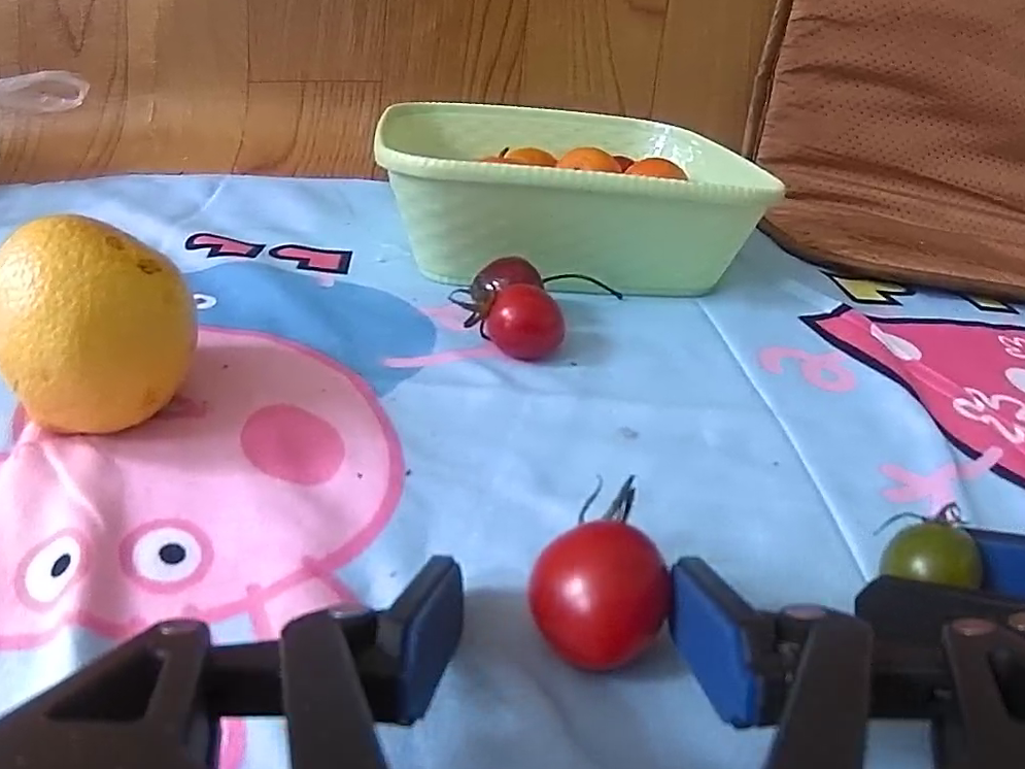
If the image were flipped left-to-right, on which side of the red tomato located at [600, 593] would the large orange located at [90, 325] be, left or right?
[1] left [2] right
[2]
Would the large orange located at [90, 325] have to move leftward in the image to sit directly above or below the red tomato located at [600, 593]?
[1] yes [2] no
[2]
